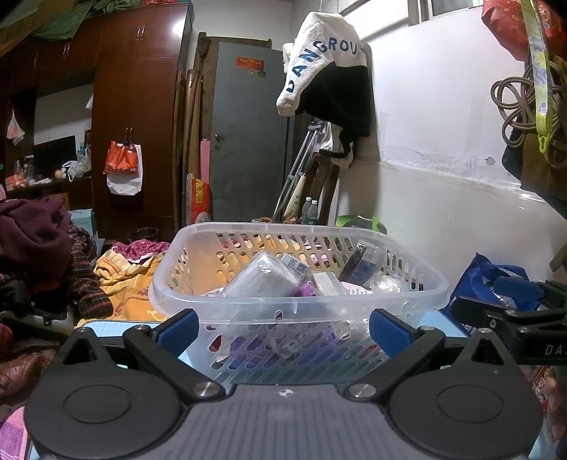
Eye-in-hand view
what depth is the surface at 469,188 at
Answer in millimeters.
About 681 mm
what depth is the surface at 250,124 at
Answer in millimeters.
About 2354 mm
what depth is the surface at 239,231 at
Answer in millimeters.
About 350 mm
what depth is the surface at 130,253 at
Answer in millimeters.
About 1048 mm
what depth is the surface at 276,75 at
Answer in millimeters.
About 2212 mm
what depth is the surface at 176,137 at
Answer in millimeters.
About 2033 mm
